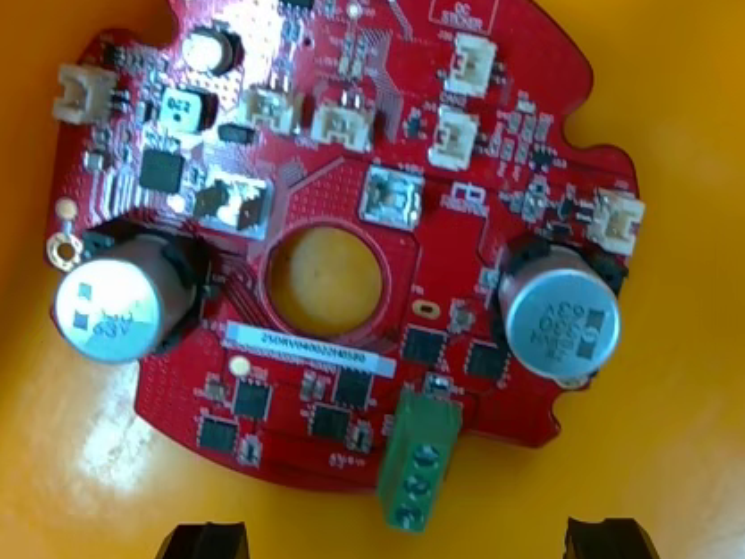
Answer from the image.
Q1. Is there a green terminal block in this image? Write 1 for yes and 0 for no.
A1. 1

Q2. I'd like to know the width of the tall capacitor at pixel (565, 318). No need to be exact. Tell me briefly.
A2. My estimate is 2 centimetres.

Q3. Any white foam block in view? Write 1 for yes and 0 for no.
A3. 0

